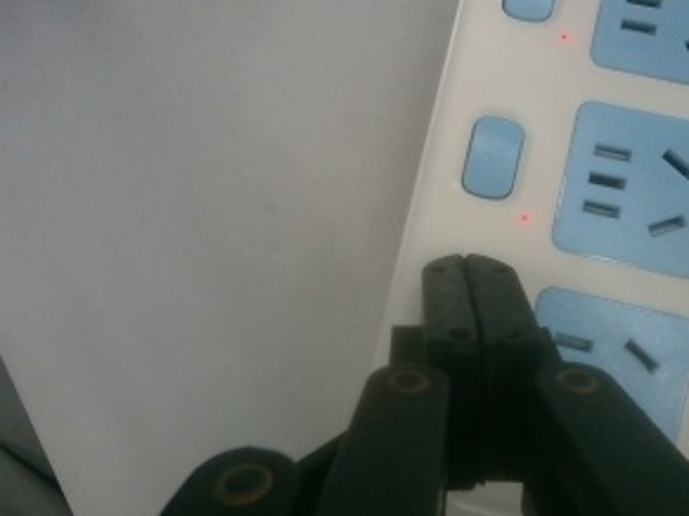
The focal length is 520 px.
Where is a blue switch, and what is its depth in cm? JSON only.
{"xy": [493, 147], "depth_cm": 11.3}
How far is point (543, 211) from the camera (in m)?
0.111
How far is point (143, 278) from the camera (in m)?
0.144
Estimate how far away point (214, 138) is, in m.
0.146
